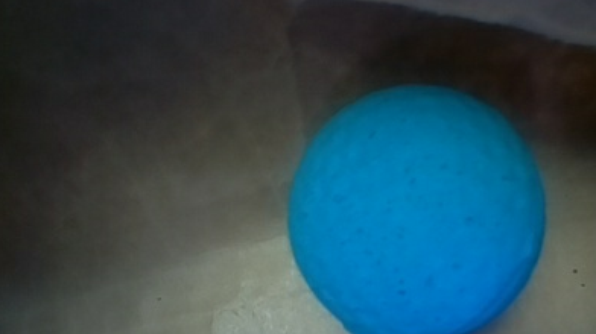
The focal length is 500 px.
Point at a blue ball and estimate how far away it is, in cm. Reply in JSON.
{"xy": [418, 199], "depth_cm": 6.6}
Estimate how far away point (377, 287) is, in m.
0.07
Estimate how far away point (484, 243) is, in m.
0.07
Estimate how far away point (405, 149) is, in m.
0.07
